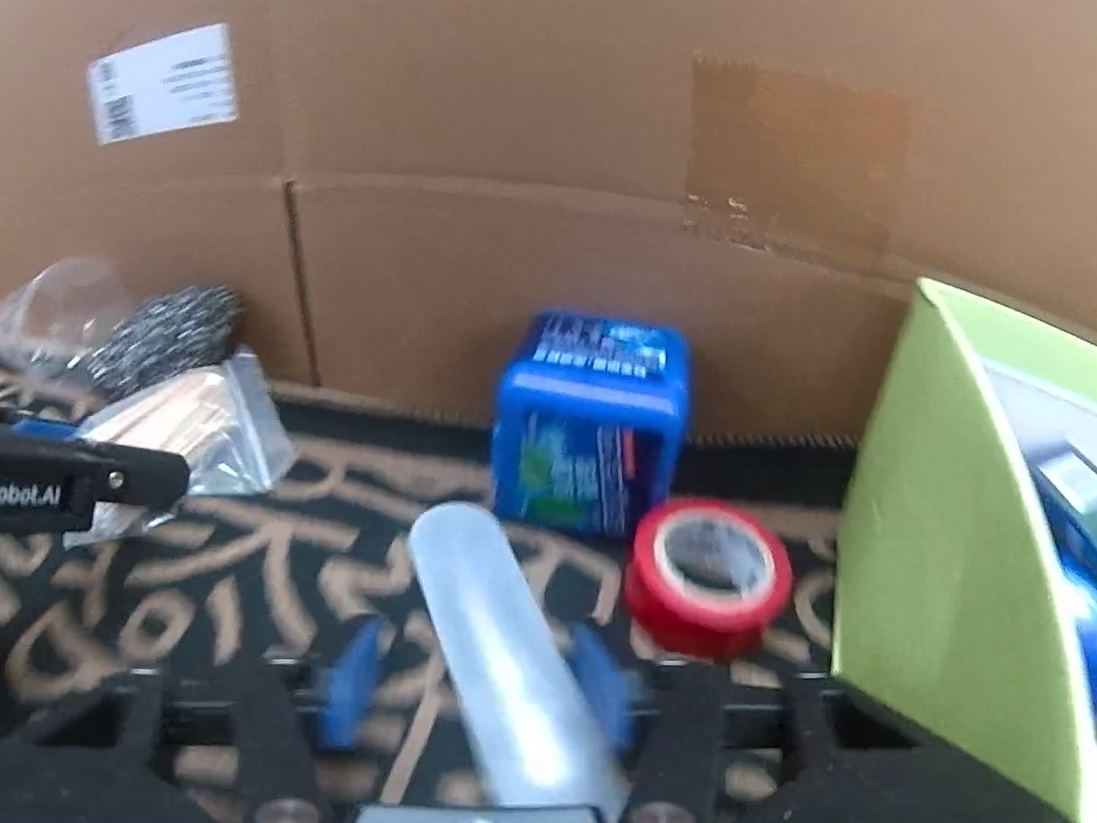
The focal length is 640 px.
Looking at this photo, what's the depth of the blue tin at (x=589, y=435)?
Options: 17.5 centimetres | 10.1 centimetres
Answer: 17.5 centimetres
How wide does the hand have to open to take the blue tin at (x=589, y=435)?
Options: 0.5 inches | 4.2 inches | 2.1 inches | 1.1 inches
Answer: 2.1 inches
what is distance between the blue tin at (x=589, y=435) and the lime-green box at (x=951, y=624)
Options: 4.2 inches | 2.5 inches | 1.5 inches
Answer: 4.2 inches
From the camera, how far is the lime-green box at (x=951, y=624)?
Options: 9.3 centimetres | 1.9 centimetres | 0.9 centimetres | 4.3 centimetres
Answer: 9.3 centimetres
